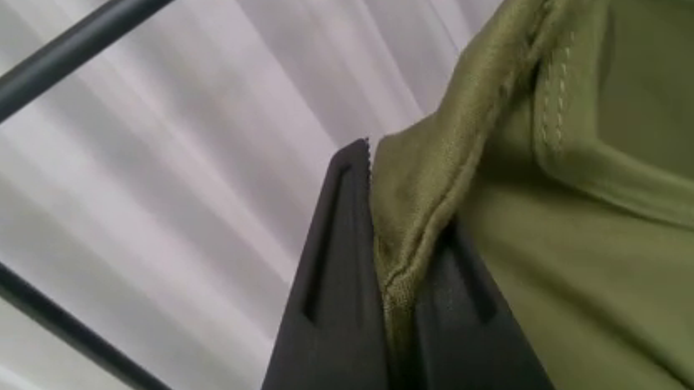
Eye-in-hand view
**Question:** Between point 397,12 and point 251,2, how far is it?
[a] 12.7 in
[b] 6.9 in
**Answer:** [a] 12.7 in

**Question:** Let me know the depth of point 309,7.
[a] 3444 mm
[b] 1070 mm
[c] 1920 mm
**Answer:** [b] 1070 mm

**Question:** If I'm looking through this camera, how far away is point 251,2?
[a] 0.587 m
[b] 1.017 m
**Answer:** [b] 1.017 m

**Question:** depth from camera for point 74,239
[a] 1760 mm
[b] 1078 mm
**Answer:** [b] 1078 mm

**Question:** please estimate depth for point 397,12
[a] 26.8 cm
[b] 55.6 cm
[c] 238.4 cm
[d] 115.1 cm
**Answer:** [d] 115.1 cm

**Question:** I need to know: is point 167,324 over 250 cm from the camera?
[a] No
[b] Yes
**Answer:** [a] No

